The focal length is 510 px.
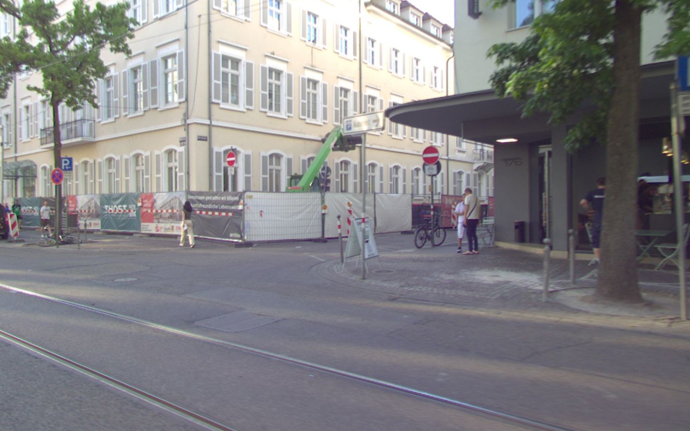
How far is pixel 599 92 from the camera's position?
7.93 meters

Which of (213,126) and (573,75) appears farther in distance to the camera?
(213,126)

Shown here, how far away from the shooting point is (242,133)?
22.7 meters

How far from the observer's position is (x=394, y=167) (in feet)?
111

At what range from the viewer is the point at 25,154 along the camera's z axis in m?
30.8

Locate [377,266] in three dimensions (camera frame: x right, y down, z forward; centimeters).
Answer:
(72, 115, 1203)

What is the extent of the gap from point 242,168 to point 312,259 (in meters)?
9.87

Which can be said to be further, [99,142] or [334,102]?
[334,102]

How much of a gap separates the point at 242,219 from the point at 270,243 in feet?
9.56

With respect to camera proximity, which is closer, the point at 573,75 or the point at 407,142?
the point at 573,75

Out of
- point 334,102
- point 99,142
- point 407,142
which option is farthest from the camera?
point 407,142

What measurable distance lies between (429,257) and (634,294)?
651cm

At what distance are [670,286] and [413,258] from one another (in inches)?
240

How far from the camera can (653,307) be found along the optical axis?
7505 mm

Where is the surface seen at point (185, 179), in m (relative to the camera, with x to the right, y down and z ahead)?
(-6.82, -1.49, 20.98)

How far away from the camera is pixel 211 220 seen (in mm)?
18957

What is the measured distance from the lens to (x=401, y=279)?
33.0ft

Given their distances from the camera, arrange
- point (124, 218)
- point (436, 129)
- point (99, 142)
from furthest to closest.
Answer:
point (99, 142) → point (124, 218) → point (436, 129)

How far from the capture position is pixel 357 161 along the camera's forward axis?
98.7 ft

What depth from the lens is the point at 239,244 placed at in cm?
1965

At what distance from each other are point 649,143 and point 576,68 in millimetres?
13924

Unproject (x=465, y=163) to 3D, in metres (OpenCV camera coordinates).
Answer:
(9.71, -4.14, 42.42)

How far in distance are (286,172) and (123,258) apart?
1147 centimetres
